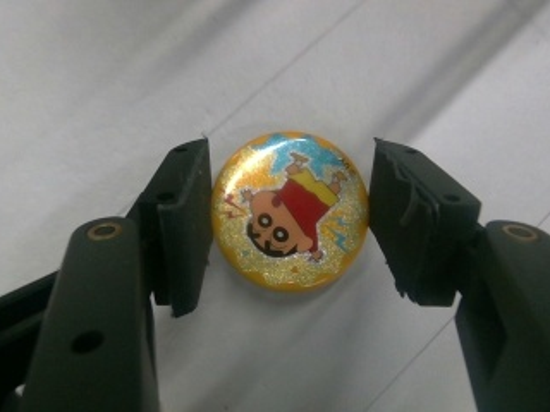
Prompt: Does the round badge measure less than 70mm from side to side? Answer yes or no.
Response: Yes

Prompt: How far into the scene is the round badge, counting from the camera (millimetres)?
Response: 92mm

